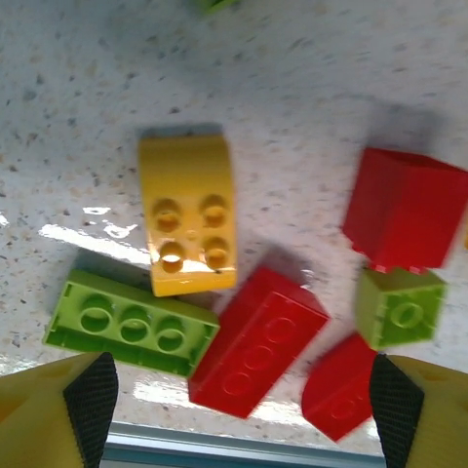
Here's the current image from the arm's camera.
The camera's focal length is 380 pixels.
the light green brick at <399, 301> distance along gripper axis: 0.07 meters.
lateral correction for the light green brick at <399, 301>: Right.
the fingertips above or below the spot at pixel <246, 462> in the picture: Above.
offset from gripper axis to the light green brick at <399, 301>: Right 0.07 meters, then down 0.03 meters.
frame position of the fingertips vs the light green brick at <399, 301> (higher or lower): Lower.
